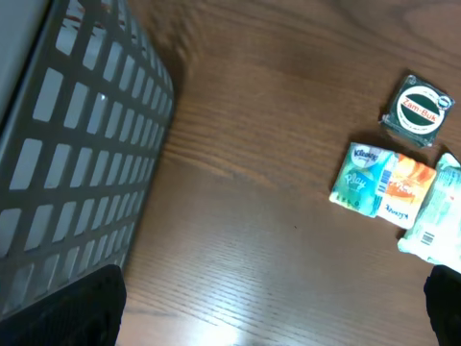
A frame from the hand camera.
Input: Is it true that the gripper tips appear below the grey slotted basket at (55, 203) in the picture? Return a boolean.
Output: true
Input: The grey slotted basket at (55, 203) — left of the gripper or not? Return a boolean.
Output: true
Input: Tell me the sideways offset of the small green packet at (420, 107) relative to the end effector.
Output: right: 17.1 cm
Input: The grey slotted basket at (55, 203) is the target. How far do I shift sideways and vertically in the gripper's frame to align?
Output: left: 13.3 cm, down: 2.8 cm
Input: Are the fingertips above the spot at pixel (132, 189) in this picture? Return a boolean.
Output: false
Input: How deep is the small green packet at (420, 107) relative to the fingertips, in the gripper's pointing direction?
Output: about 28.5 cm
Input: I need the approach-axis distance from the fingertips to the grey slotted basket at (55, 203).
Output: about 9.2 cm
